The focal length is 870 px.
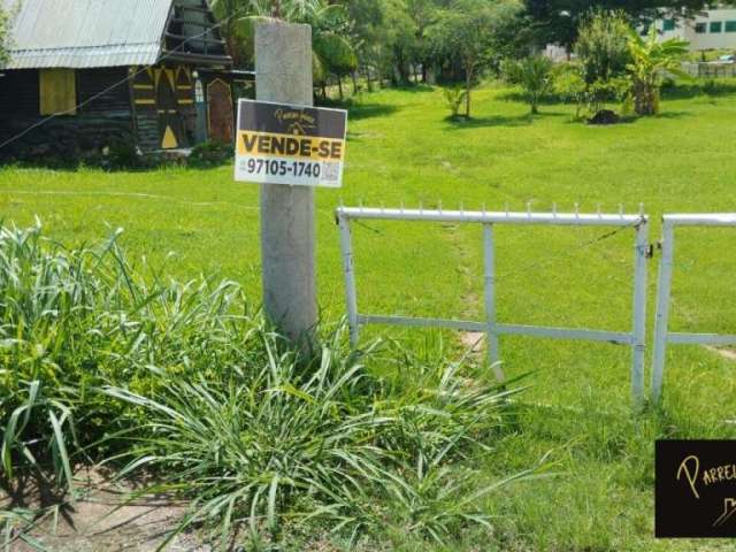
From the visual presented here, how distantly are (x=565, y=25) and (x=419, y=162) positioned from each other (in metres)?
24.7

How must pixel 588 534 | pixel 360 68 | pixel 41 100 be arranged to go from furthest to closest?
pixel 360 68
pixel 41 100
pixel 588 534

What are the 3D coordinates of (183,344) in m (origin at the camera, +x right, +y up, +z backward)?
(-0.93, -0.35, -4.39)

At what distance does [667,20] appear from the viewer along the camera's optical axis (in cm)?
4753

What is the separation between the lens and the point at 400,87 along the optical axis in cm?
5284

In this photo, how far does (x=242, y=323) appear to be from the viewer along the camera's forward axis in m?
4.86

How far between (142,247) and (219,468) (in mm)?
6921

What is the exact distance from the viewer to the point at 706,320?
7.51 m

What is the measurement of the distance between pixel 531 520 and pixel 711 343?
5.02ft

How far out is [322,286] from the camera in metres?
8.35

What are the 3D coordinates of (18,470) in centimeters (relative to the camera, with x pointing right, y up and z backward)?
(-153, -86, -382)

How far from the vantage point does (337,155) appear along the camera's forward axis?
15.5ft

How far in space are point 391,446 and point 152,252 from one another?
260 inches

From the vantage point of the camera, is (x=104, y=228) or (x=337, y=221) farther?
(x=104, y=228)

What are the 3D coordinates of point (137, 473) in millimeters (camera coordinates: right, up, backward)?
(-1036, -886, -3906)

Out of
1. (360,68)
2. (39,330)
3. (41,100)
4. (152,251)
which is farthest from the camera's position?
(360,68)

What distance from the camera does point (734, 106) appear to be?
103ft

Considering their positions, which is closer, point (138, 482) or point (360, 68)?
point (138, 482)

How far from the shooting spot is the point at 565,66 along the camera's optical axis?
3431cm

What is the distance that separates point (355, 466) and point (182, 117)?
68.5 ft

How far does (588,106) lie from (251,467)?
29.8m

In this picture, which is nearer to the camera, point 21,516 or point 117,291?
point 21,516

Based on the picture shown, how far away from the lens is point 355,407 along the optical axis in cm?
425
